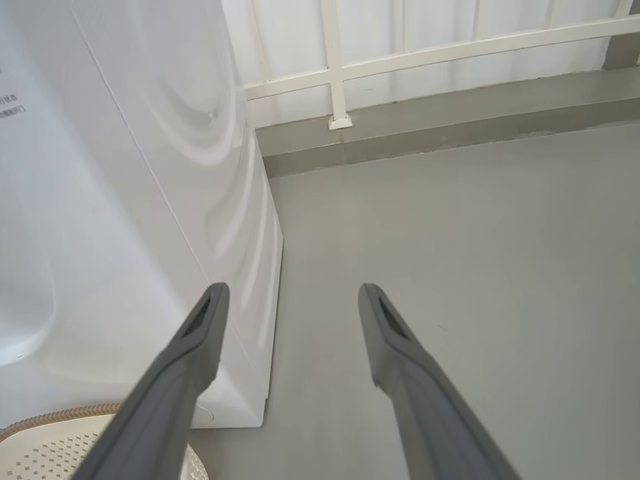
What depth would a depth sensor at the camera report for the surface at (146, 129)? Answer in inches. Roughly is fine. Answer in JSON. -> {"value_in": 10}
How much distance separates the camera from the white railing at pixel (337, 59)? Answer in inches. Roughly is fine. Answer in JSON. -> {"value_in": 41}
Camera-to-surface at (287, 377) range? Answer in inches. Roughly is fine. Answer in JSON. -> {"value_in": 21}
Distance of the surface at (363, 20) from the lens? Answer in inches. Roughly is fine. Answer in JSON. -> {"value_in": 42}
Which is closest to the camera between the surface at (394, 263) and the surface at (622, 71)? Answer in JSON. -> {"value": "surface at (394, 263)"}
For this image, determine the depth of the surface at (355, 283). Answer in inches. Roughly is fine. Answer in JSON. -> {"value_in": 27}
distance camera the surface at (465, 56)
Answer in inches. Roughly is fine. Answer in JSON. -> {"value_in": 43}
